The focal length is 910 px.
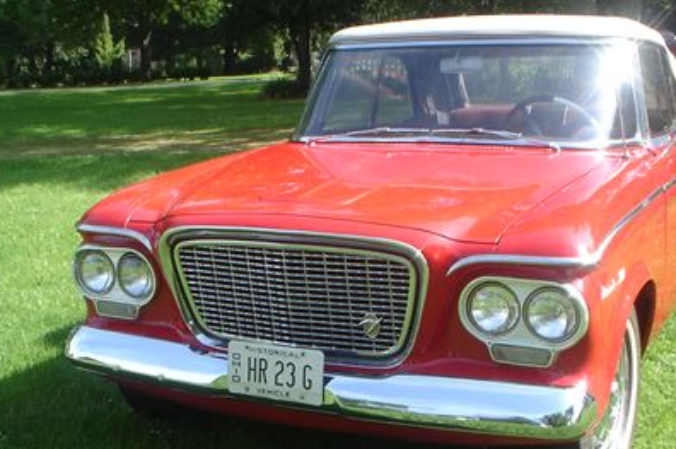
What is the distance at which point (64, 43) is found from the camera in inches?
2161

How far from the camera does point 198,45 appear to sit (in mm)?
59404

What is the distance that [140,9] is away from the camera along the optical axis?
47.0 m

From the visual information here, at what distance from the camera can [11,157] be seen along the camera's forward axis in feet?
45.5

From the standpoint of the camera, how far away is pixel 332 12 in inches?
1088

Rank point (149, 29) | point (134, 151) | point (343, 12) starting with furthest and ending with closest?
point (149, 29)
point (343, 12)
point (134, 151)

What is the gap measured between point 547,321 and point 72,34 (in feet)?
171

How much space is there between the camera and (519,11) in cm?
2532

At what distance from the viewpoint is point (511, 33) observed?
14.1ft

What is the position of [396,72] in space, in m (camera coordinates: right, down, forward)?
(0.29, -0.74, 4.45)

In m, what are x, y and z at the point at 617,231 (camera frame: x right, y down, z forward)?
(0.95, 0.02, 3.16)

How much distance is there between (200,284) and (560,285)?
1.29 meters

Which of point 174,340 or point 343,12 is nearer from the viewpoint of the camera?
point 174,340

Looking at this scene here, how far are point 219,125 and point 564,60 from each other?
15190 millimetres

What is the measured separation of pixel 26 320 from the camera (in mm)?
5514

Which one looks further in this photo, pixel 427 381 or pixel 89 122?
pixel 89 122

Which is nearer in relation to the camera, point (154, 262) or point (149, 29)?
point (154, 262)

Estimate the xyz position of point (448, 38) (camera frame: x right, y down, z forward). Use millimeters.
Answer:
(531, -898, 4416)

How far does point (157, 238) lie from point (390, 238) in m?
0.94

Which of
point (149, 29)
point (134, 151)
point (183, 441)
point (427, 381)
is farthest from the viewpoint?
point (149, 29)

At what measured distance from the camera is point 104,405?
4245 millimetres

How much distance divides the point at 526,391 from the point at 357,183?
1055mm

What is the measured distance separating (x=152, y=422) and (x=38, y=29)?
171 ft
